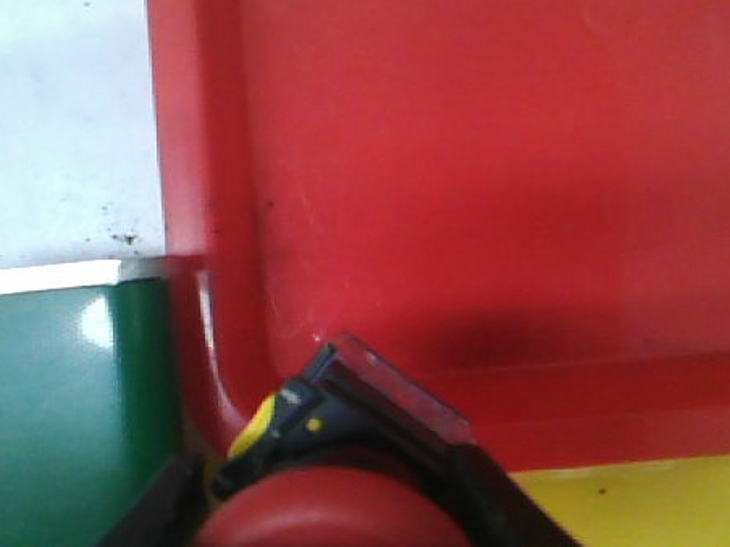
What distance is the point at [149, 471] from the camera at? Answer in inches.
7.0
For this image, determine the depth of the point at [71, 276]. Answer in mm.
176
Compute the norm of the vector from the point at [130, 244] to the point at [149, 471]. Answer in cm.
8.8
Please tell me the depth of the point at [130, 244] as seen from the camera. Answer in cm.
24.4
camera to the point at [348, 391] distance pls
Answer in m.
0.115
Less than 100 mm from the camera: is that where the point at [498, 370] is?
No.
